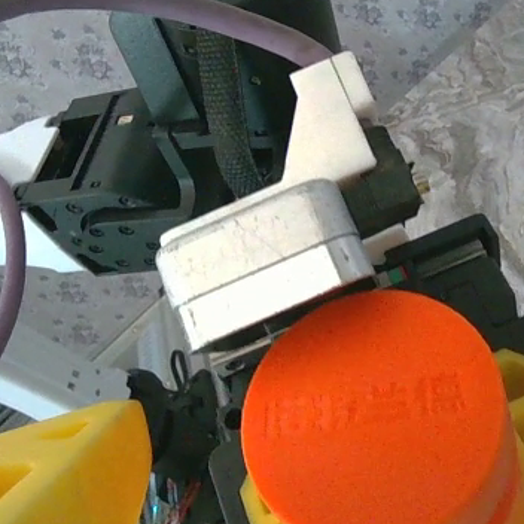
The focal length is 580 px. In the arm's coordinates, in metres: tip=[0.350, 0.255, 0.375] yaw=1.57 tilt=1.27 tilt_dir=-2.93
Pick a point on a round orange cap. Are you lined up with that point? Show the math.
Round orange cap: at (377, 419)
Spot straight below the gripper: (375, 441)
Offset right in the image ≈ 0.000 m
Offset up in the image ≈ 0.004 m
Image right, in the arm's axes = (cos(yaw), sin(yaw)) = (cos(1.57), sin(1.57)) = (0.001, 1.000)
Image up, in the arm's axes = (-sin(yaw), cos(yaw)) = (-1.000, 0.001)
Move = offset right × image right + offset up × image up = 0.000 × (0.001, 1.000) + 0.004 × (-1.000, 0.001) = (-0.004, 0.000) m
Target = tip + move = (0.350, 0.255) + (-0.004, 0.000) = (0.346, 0.255) m
Distance to move = √((-0.004)² + 0.000²) = 0.004 m
Lined up (within 0.02 m)? 0.004 < 0.02, so yes
